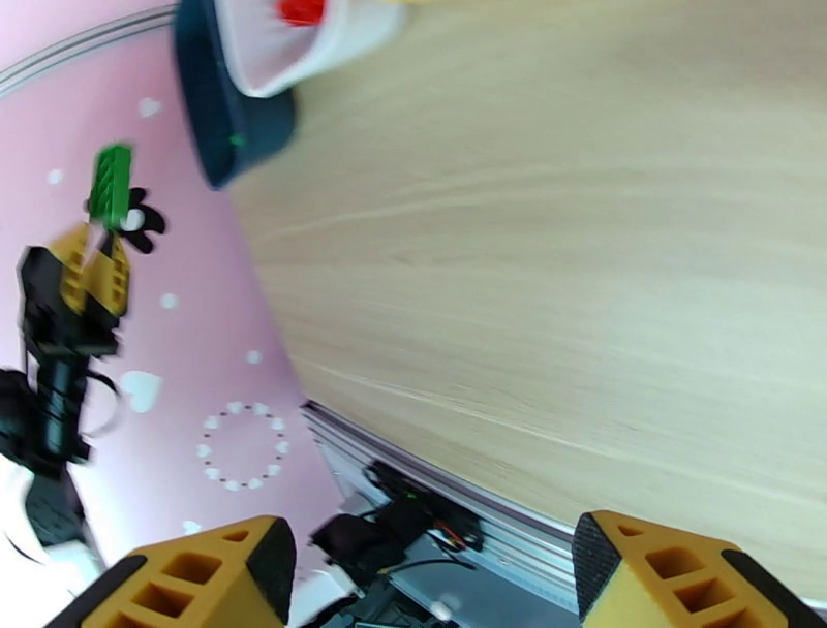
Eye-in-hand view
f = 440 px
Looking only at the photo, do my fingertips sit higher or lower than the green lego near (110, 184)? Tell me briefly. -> In the photo, the fingertips appear lower than the green lego near (110, 184).
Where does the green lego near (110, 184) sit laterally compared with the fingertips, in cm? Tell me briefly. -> Approximately 25 cm to the left.
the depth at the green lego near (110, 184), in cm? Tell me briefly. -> Approximately 25 cm.
